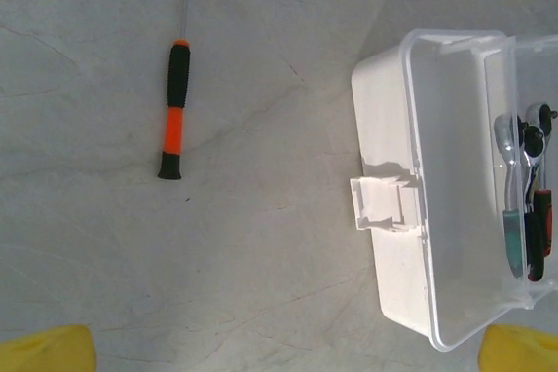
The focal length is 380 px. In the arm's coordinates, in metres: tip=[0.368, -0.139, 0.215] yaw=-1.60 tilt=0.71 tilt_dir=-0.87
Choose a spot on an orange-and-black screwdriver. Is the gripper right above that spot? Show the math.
Orange-and-black screwdriver: pixel (179, 54)
Where the gripper would land: (128, 253)
Offset right in the image ≈ 0.031 m
Offset up in the image ≈ 0.135 m
Image right, in the arm's axes = (cos(yaw), sin(yaw)) = (cos(-1.60), sin(-1.60)) = (-0.029, -1.000)
Image up, in the arm's axes = (-sin(yaw), cos(yaw)) = (1.000, -0.029)
Move = offset right × image right + offset up × image up = 0.031 × (-0.029, -1.000) + 0.135 × (1.000, -0.029) = (0.134, -0.035) m
New position = tip + move = (0.368, -0.139) + (0.134, -0.035) = (0.502, -0.174) m
Distance to move = √(0.134² + (-0.035)²) = 0.138 m
Lined up (within 0.02 m)? 0.138 ≥ 0.02, so no
